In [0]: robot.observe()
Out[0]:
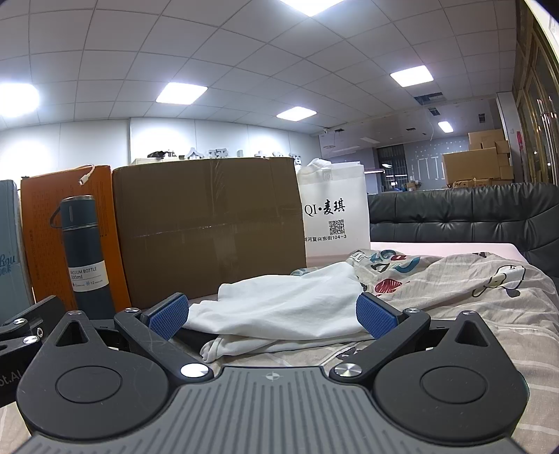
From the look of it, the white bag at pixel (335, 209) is 0.7 meters from the camera.
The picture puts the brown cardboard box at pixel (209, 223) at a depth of 0.5 meters.
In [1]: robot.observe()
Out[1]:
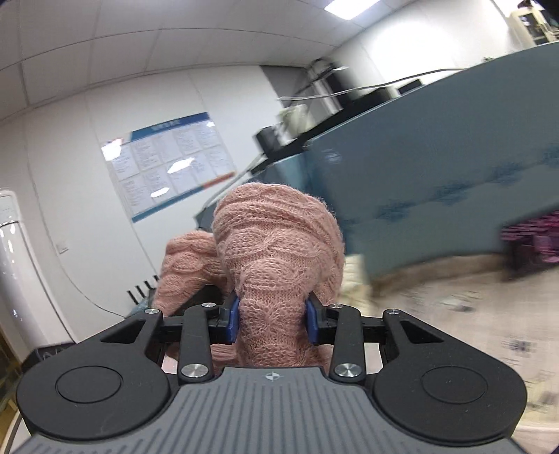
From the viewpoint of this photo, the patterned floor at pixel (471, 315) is 0.2 meters away.
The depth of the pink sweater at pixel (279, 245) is 0.1 meters.
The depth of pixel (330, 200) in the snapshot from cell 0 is 0.7 meters.
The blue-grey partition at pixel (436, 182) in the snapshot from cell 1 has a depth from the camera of 0.3 meters.
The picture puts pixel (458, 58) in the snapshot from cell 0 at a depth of 2.1 meters.
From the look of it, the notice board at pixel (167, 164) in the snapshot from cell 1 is 2.2 meters from the camera.
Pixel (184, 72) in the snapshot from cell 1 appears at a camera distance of 2.4 meters.
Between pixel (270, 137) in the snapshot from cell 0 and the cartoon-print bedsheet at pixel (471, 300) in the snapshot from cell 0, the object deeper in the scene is pixel (270, 137) in the snapshot from cell 0.
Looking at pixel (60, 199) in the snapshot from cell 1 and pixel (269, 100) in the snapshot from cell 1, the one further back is pixel (269, 100) in the snapshot from cell 1.
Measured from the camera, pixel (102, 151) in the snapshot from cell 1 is 1.9 meters away.
